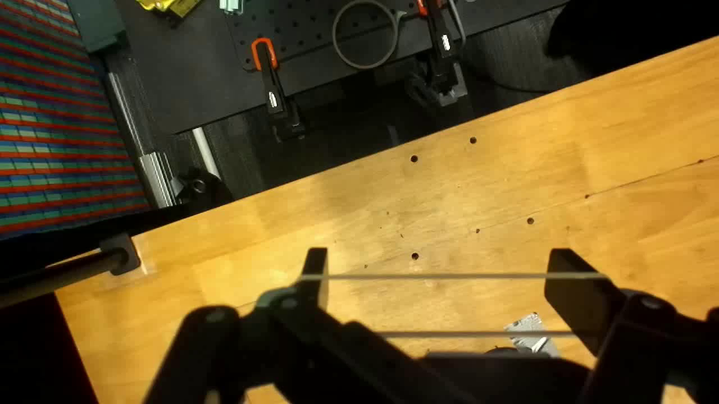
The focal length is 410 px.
range to the point at column 65, row 211 ... 946 millimeters
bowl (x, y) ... no bowl visible
the black side table @ column 185, row 85 distance to camera ... 561 millimeters
